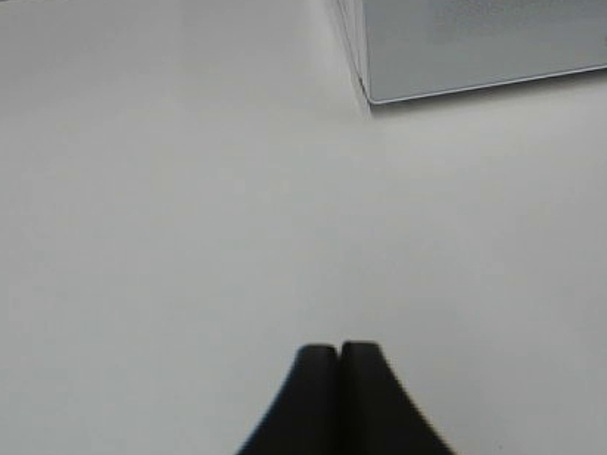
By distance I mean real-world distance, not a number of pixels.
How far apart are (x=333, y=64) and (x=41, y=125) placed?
0.24 meters

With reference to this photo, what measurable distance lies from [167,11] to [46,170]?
209 mm

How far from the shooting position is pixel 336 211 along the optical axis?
0.49m

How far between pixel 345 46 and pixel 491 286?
10.37 inches

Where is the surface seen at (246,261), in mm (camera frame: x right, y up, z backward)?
(-36, -22, -468)

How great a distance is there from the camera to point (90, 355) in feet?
1.43

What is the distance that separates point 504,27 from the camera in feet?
1.61

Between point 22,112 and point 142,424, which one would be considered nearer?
point 142,424

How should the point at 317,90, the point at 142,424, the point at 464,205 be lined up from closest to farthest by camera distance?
the point at 142,424 < the point at 464,205 < the point at 317,90

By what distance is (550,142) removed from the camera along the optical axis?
0.50 m

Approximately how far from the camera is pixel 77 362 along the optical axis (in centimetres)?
43.5

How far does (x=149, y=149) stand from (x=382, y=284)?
0.713 feet

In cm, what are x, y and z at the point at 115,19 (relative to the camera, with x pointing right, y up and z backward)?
(-17.2, 19.1, -67.3)

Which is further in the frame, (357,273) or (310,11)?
(310,11)

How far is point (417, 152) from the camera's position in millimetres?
511

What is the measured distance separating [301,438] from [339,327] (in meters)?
0.34

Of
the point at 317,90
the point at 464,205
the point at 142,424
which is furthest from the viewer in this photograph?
the point at 317,90

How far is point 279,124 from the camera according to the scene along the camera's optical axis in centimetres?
55.0

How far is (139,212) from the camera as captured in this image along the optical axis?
50.8 cm

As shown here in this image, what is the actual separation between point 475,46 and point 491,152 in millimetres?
75

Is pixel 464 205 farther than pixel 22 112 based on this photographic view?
No

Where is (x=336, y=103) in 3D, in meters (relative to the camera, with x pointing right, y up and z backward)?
(0.026, 0.095, -0.557)

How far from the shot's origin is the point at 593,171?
0.48m
